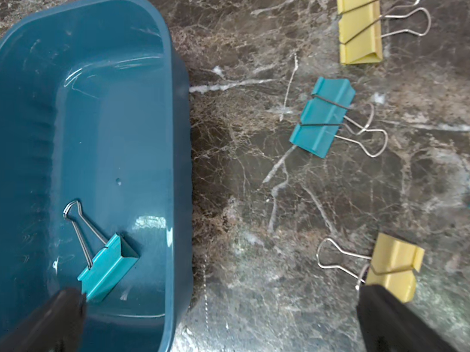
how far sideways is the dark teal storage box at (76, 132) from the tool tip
13.5 cm to the left.
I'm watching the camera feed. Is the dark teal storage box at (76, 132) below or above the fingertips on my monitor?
In the shot, the dark teal storage box at (76, 132) is above the fingertips.
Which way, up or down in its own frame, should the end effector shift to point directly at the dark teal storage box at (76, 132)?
Move the gripper down.
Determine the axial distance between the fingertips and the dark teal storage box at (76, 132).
The dark teal storage box at (76, 132): 18.4 cm.
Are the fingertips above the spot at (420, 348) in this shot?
Yes.
